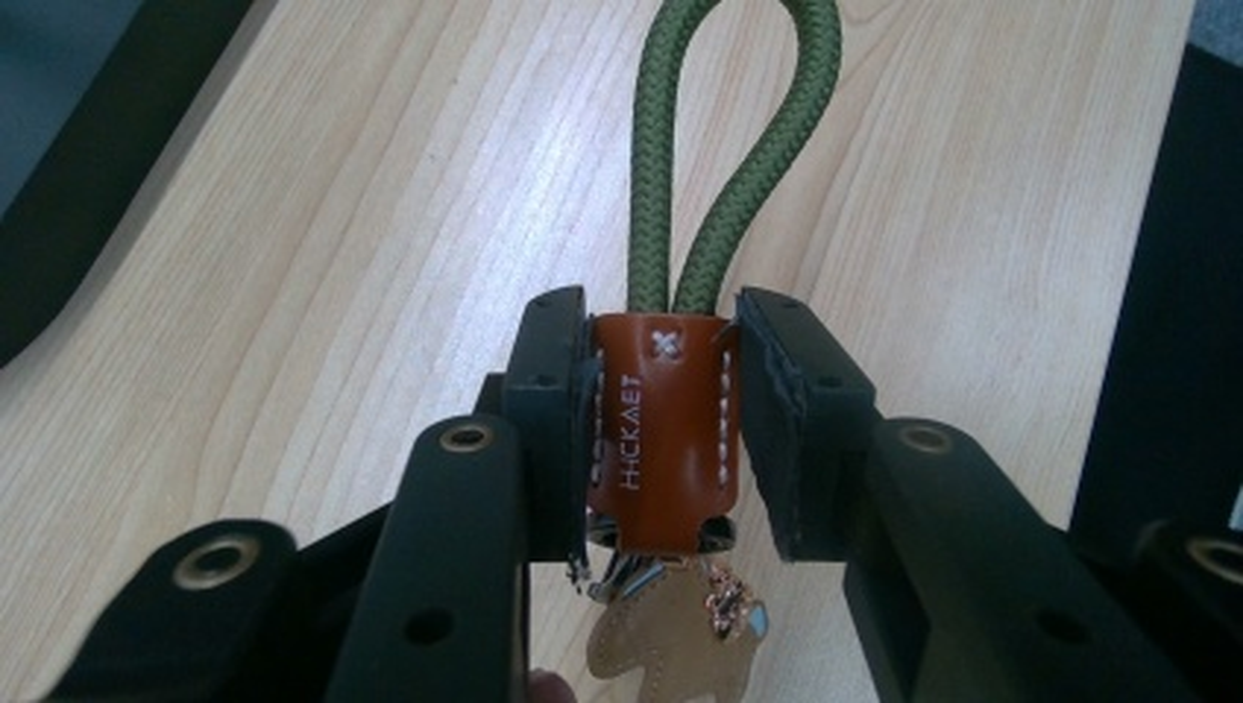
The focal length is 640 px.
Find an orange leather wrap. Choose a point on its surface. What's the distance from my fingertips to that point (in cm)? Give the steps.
Where the fingertips would meet: pixel (649, 324), depth: about 10.8 cm
Orange leather wrap: pixel (661, 487), depth: about 9.1 cm
Forward = object depth - fingertip depth = 9.1 - 10.8 = -1.7 cm
Right of the fingertips: about 0.1 cm
Down from the fingertips: about 2.4 cm
Distance = sqrt(forward^2 + right^2 + down^2) = sqrt((-1.7)^2 + 0.1^2 + 2.4^2) = 2.9 cm
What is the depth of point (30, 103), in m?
0.20
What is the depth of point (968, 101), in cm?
19.6
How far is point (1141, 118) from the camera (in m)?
0.20
